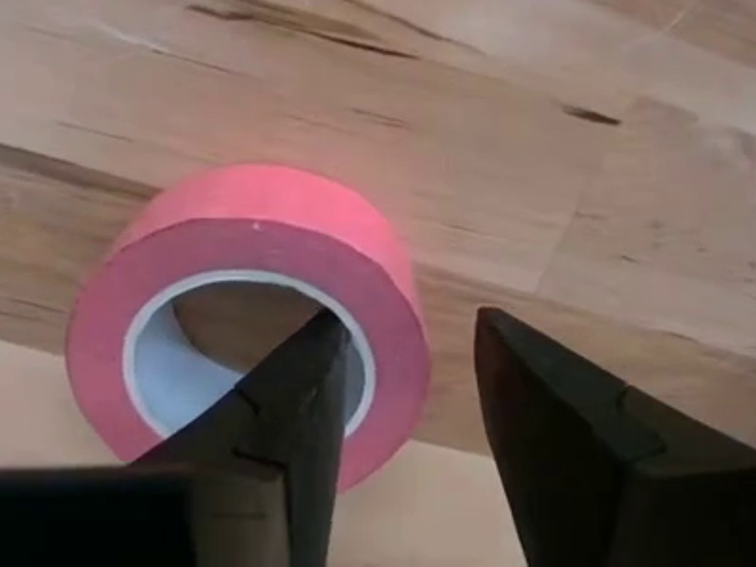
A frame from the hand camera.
Operator: How far are you from the pink tape roll at <258, 222>? Measure from the fingertips. In centimetres, please. Roughly is fine. Format: JSON
Robot: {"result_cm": 4}
